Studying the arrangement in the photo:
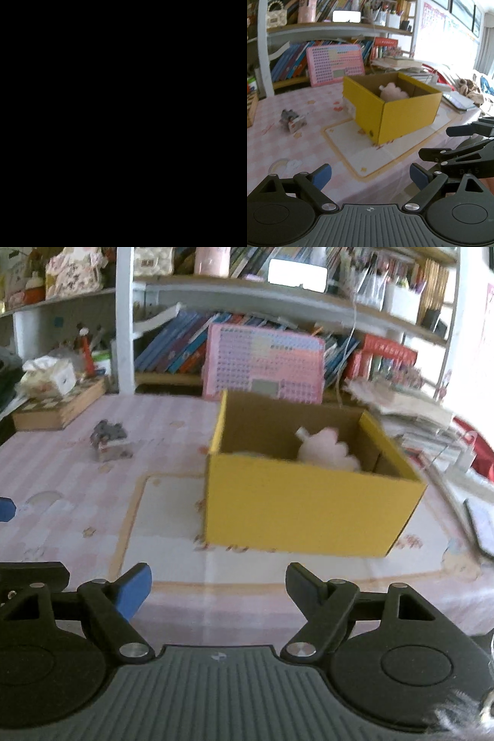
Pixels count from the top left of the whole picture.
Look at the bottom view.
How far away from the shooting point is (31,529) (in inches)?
11.27

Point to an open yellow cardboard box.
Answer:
[302,505]

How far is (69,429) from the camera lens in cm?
50.7

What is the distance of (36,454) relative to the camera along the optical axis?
0.422 meters

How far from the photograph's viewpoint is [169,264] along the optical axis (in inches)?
20.16

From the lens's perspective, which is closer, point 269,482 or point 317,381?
point 269,482

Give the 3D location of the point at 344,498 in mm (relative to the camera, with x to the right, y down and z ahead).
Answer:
(100, 4, 279)

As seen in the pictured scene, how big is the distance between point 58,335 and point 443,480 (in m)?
1.314

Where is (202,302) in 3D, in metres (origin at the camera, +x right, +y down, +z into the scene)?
(-0.126, -0.626, 0.763)

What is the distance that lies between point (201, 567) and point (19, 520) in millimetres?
261

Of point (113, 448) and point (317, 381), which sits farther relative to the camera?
point (317, 381)

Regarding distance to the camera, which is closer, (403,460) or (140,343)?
(403,460)

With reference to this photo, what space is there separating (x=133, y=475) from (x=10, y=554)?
21.8 centimetres

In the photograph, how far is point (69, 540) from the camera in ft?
0.944

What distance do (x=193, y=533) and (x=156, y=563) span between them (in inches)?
2.47

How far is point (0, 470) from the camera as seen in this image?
36.8cm

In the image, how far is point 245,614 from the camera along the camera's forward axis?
260 millimetres

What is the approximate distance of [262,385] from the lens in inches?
27.69
